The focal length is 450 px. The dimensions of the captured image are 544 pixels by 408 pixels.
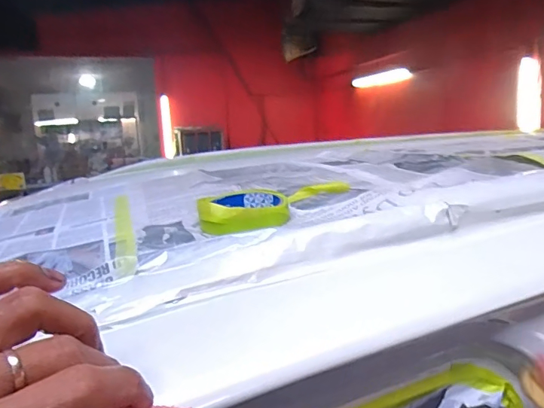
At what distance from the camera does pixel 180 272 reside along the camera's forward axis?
322 millimetres

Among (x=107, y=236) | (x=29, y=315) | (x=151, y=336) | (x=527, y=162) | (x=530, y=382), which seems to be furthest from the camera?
(x=527, y=162)

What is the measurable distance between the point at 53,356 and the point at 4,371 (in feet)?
0.054

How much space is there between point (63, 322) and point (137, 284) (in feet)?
0.396

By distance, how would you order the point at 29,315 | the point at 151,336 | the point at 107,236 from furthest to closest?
1. the point at 107,236
2. the point at 151,336
3. the point at 29,315

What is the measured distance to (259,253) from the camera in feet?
1.096

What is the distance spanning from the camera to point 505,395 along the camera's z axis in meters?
0.330

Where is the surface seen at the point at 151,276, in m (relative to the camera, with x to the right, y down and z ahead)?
(-0.085, 0.051, 0.319)

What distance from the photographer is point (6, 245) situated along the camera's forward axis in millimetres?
477

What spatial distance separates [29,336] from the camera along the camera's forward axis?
0.182 meters

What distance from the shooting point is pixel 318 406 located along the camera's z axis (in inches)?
10.99

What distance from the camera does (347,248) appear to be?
0.341m

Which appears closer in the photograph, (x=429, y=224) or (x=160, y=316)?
(x=160, y=316)

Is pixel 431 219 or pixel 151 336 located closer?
pixel 151 336

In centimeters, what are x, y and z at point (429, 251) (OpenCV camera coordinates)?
(12.1, 3.6, 34.7)

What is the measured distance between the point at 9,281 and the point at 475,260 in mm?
307

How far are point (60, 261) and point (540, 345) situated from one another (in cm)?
38.6

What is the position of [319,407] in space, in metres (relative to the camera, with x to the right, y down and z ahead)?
(0.030, 0.126, 0.280)

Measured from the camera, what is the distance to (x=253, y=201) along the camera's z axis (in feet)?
1.620

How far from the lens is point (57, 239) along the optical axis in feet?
1.575

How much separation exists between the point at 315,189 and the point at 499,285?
0.229 metres

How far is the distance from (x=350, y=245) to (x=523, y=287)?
12.3cm

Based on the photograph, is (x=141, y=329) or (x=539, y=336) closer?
(x=141, y=329)
